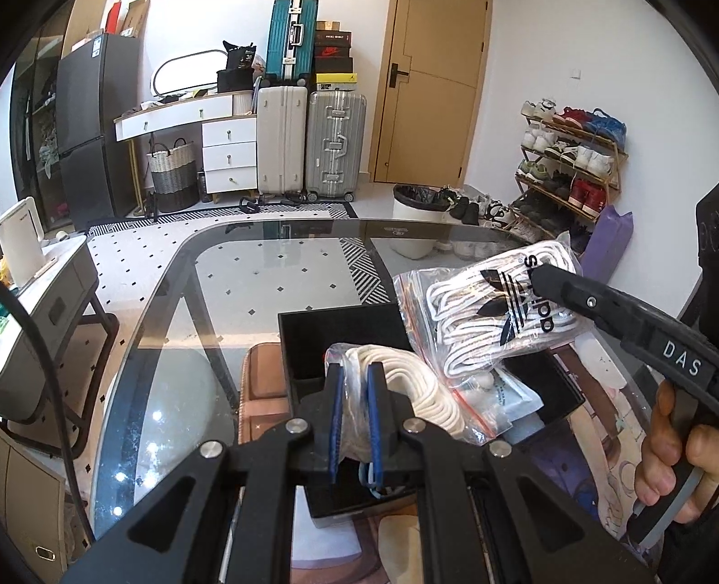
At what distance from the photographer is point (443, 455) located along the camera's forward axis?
6.3 centimetres

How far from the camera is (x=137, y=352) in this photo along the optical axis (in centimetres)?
20.9

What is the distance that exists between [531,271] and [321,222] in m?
0.396

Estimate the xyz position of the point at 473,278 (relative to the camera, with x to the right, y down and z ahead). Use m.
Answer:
(0.068, -0.008, 0.157)

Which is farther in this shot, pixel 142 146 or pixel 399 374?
pixel 142 146

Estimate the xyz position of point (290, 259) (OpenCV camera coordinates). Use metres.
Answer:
(-0.097, -0.045, 0.382)

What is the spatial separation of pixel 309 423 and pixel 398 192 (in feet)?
3.805

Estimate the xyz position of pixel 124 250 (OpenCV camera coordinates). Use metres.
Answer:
(-1.292, -0.240, 1.122)

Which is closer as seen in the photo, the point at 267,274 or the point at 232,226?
the point at 267,274

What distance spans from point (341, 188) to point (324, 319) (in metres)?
1.698

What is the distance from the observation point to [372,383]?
4.00 inches

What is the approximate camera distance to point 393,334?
206 millimetres

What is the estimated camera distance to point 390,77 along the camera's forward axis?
5.562 ft

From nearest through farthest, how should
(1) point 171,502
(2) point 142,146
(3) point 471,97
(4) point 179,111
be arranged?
(1) point 171,502 → (4) point 179,111 → (2) point 142,146 → (3) point 471,97

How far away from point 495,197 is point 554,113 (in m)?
1.021

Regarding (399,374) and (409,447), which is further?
(399,374)

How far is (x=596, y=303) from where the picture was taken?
102 millimetres

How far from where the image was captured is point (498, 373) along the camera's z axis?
0.153 m

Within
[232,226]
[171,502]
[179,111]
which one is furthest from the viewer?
[179,111]

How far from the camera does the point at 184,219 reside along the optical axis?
1444mm

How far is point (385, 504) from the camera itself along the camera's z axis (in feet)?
0.306

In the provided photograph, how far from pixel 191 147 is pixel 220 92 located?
43.0 cm

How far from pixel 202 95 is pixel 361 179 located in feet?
4.727
